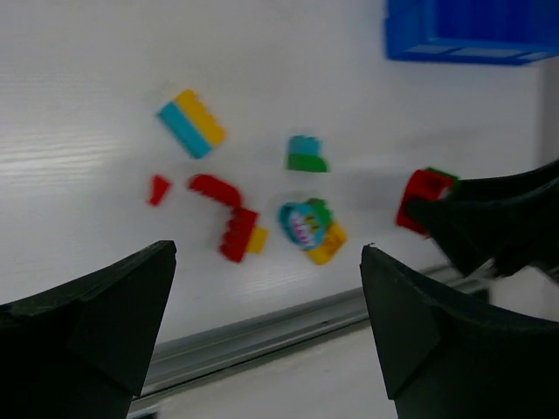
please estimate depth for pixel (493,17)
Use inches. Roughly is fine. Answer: 22 in
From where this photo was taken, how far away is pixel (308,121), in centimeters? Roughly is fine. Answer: 45 cm
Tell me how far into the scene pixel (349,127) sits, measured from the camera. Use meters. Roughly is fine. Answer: 0.48 m
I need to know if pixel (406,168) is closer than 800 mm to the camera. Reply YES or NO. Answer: YES
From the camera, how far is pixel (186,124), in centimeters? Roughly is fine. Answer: 36 cm
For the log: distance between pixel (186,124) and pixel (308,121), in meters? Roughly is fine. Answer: 0.17 m
